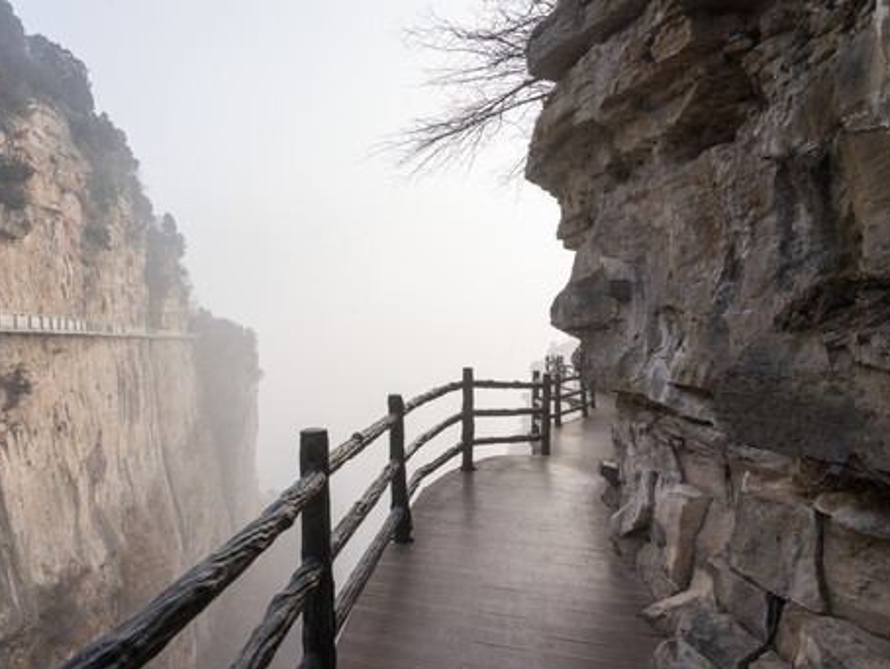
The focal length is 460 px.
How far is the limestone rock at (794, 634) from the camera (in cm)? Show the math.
Endpoints: (805, 609), (779, 655)
True size ≈ 17.8 cm
Apparent size = √((805 - 779)² + (655 - 609)²) = 53 px
Distance from the camera = focal length × true size / apparent size = 460 × 17.8 / 53 = 154.5 cm
